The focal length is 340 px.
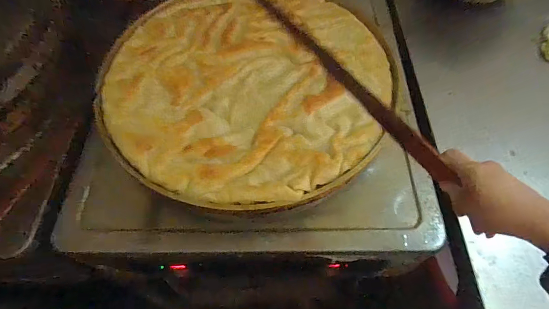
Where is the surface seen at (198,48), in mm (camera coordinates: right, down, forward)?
(-152, -213, 675)

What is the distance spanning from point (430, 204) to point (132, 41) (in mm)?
639

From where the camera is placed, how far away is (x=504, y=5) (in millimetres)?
779

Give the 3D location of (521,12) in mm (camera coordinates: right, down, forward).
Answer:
(573, -328, 763)

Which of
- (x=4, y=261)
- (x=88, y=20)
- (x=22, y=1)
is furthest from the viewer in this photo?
(x=88, y=20)

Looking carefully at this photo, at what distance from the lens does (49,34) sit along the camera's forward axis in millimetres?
624

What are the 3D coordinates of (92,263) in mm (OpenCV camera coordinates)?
(-331, 198, 619)

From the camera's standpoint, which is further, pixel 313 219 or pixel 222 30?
pixel 222 30

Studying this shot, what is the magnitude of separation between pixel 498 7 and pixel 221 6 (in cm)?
65.5

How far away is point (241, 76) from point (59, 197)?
38.8cm

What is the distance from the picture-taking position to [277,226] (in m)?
0.621

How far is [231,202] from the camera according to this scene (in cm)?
50.3

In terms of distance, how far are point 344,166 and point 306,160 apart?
0.195 feet

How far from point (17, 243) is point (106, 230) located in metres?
0.137

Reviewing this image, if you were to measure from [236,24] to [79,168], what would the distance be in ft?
1.375

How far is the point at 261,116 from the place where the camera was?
58.2 cm

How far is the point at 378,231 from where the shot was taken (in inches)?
23.06

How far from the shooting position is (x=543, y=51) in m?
0.729

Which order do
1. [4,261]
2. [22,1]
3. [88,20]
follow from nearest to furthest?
[4,261]
[22,1]
[88,20]

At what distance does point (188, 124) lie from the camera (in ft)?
1.920

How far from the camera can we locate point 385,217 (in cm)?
58.6

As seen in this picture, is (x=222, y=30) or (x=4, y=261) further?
(x=222, y=30)
